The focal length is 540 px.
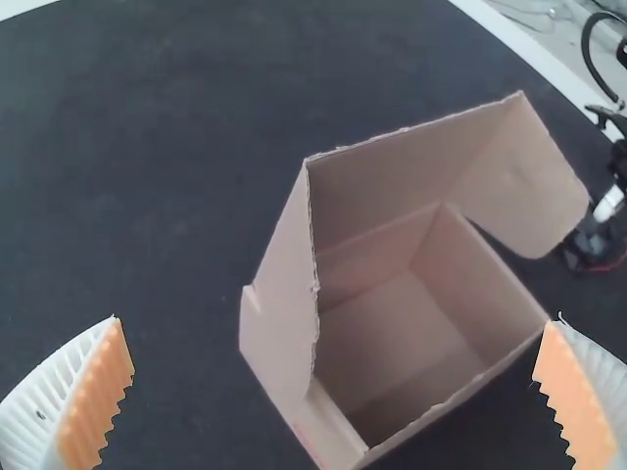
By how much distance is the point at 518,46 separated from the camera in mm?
837

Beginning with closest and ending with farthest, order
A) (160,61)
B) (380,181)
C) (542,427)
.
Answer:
(380,181) < (542,427) < (160,61)

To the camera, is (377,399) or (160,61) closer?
(377,399)

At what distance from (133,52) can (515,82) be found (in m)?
0.544

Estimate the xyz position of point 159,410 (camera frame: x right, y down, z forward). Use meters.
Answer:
(-0.127, 0.118, 0.349)

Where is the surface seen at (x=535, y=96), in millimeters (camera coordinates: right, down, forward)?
(294, -221, 730)

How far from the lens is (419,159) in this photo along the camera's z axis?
0.304 m

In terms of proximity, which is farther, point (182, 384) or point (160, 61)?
point (160, 61)

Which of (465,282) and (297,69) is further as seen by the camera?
(297,69)

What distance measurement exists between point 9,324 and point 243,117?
0.330 m

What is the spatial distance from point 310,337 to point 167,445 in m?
0.170

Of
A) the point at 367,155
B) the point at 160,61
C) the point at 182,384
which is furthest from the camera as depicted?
the point at 160,61

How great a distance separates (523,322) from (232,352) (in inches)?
8.56

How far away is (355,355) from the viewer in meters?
0.411

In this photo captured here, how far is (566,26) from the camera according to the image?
2.776 metres

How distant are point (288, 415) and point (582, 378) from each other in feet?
0.921

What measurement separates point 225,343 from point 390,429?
0.139m

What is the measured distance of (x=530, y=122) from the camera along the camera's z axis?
316 mm

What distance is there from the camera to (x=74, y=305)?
383 mm

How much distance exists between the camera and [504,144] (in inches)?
13.32

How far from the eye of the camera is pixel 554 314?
48.0 cm

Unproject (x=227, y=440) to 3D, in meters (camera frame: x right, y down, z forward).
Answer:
(-0.077, 0.136, 0.348)

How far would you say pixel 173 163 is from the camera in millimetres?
498
